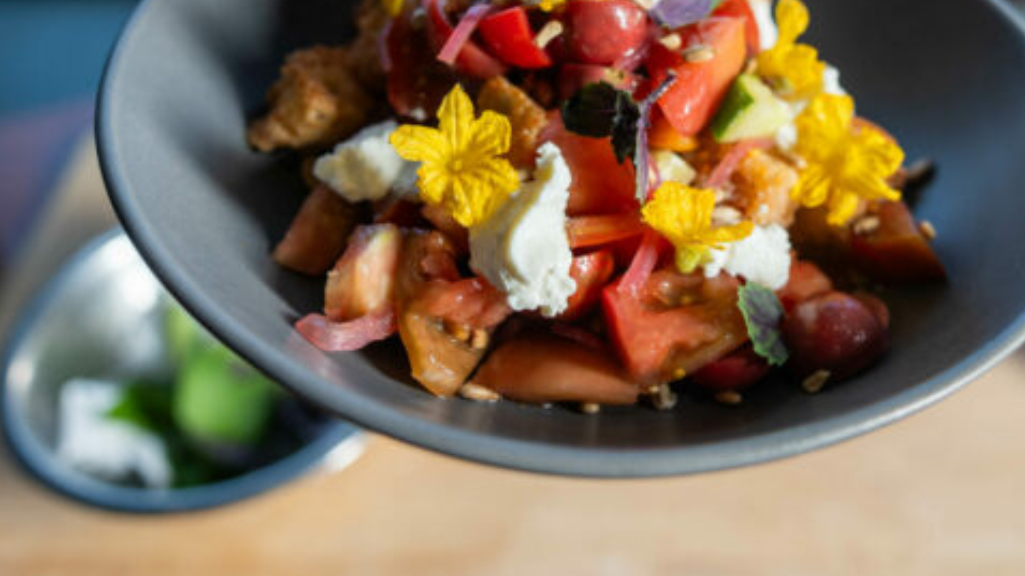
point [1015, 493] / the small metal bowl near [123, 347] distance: 34 centimetres
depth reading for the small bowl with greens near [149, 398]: 52 centimetres
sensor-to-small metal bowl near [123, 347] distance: 55 centimetres
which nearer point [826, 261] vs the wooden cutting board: Point [826, 261]
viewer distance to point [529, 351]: 35 centimetres
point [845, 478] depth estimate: 51 centimetres
